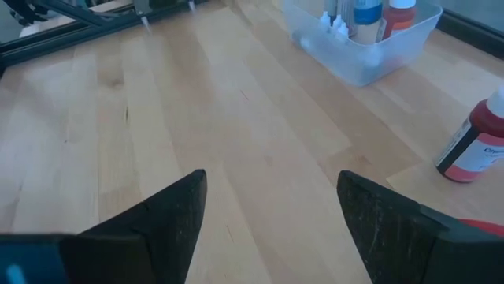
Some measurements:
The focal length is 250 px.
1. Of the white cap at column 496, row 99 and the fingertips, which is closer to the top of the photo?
The white cap at column 496, row 99 is nearer the top of the photo than the fingertips.
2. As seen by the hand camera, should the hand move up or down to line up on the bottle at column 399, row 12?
Up, in the image.
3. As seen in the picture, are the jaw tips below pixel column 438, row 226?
No.
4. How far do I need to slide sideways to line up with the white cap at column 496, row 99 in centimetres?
Best guess: 16.4 centimeters right.
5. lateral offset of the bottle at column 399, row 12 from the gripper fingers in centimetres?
Roughly 16.3 centimeters right for the bottle at column 399, row 12.
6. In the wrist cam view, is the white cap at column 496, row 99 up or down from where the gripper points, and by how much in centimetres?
Target offset 2.0 centimeters up.
